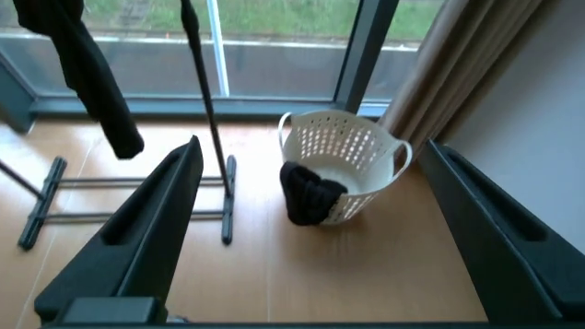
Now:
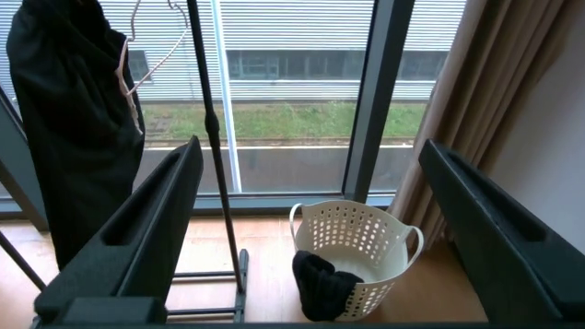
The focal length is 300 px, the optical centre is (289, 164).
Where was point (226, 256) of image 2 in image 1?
[213, 162]
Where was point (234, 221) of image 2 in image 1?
[220, 127]
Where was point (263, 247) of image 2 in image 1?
[251, 153]
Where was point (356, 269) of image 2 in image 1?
[342, 177]
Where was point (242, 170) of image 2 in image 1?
[229, 69]
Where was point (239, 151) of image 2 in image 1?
[225, 47]
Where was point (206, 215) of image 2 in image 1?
[190, 119]
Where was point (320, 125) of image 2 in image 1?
[314, 20]
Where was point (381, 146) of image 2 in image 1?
[381, 51]
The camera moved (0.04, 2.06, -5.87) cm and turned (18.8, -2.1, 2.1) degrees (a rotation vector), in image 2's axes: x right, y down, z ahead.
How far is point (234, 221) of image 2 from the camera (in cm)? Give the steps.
Match in image 1: (220, 127)
Lens distortion: small
Corrected for the turn = (220, 127) rotated by (-18.8, 2.1, -2.1) degrees = (231, 229)
Parallax in y = 229 − 221 = 8 px, too small to triangulate
Depth by eye ≈ 149.9 cm
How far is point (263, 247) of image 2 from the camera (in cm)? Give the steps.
Match in image 1: (251, 153)
Lens distortion: small
Corrected for the turn = (251, 153) rotated by (-18.8, 2.1, -2.1) degrees = (262, 255)
Parallax in y = 255 − 247 = 8 px, too small to triangulate
Depth by eye ≈ 140.3 cm
